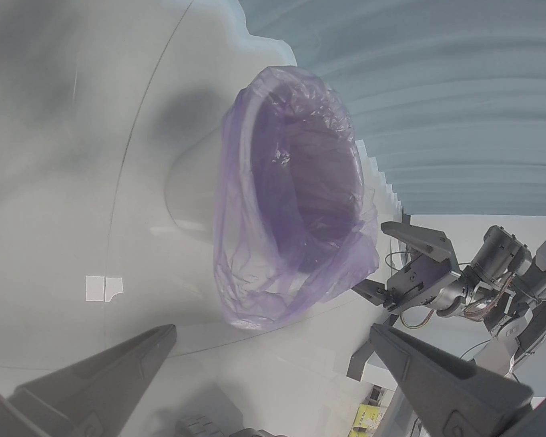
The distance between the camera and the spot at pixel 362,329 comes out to 1100 mm.
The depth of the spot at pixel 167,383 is 306 mm.
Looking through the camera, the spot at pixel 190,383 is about 342 mm away.
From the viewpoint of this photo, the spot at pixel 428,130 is 658 mm away.
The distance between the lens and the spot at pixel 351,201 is 272 mm.
